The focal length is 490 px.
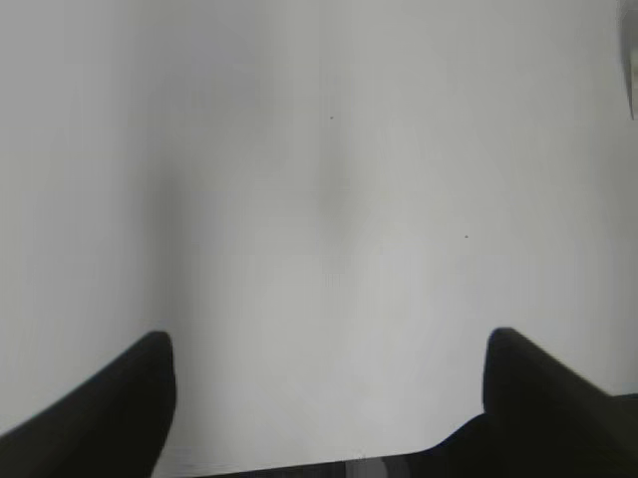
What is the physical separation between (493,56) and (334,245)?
16.5 cm

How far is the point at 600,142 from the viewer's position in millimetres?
328

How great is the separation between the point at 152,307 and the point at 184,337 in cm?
3.2

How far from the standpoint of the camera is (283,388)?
0.35 m

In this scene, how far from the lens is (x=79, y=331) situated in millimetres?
356

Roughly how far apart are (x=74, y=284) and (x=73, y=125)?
0.11m

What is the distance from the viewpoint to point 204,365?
1.157ft

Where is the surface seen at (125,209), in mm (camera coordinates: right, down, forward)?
(-137, -9, 348)

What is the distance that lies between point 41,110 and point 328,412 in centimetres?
29.4

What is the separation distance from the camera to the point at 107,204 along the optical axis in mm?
349

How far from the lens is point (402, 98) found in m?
0.33

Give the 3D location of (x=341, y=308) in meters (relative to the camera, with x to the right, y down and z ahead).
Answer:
(0.016, 0.060, 0.345)

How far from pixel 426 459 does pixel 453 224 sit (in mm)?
167

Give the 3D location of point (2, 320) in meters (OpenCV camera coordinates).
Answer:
(-0.229, 0.071, 0.358)

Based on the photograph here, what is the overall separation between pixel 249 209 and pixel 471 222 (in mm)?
153

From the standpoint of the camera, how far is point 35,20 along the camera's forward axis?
1.123 ft

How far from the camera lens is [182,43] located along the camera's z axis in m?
0.34

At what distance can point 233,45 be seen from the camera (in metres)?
0.34
